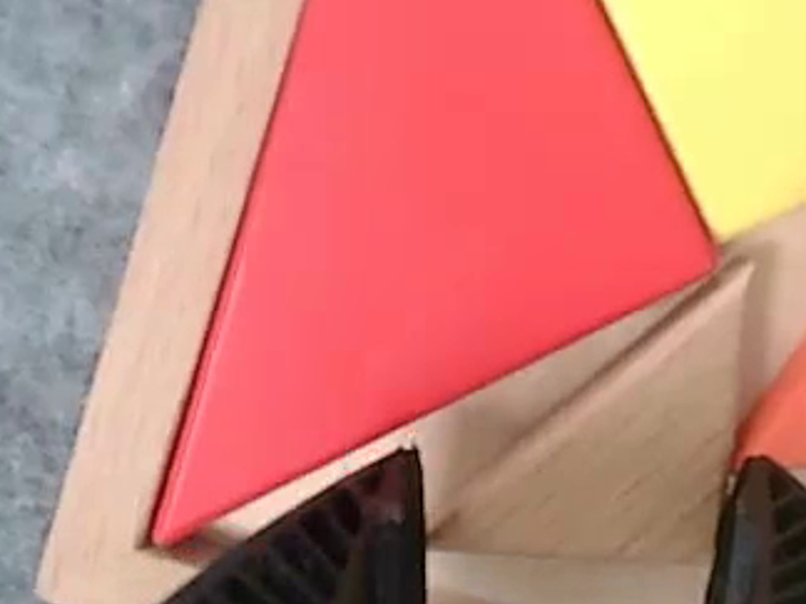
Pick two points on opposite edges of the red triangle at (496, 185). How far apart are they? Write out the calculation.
Real size ≈ 4.8 cm
Edges: (272, 119), (711, 249)
Size in the image = sqrt((711 - 272)^2 + (249 - 119)^2) = 458 px
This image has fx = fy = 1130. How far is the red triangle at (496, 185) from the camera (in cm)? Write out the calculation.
Depth = focal length * real size / size in the image = 1130 * 4.8 / 458 = 11.8 cm
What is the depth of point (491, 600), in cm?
13.8
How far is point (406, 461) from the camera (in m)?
0.122
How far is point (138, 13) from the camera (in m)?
0.124
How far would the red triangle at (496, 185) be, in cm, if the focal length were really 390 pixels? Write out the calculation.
Depth = focal length * real size / size in the image = 390 * 4.8 / 458 = 4.1 cm
